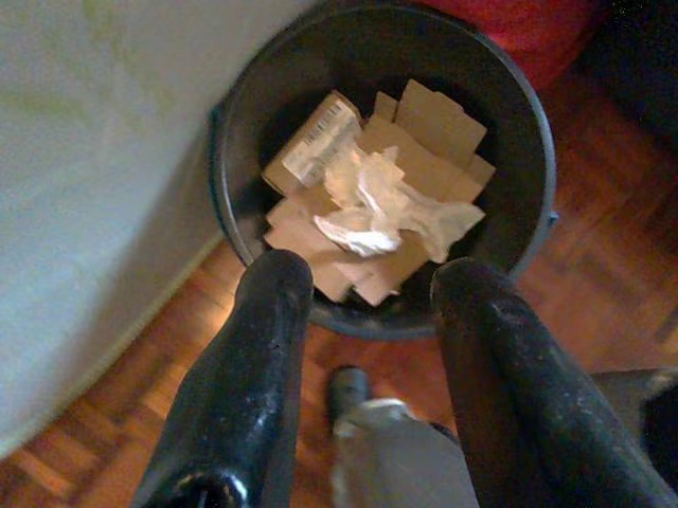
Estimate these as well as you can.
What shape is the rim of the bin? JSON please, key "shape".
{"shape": "round"}
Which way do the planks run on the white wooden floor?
The floor is reddish-brown, not white.
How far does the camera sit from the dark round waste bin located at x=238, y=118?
Approximately 377 millimetres.
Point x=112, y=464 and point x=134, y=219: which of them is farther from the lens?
Point x=112, y=464 is more distant.
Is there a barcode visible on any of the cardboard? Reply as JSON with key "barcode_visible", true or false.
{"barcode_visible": true}
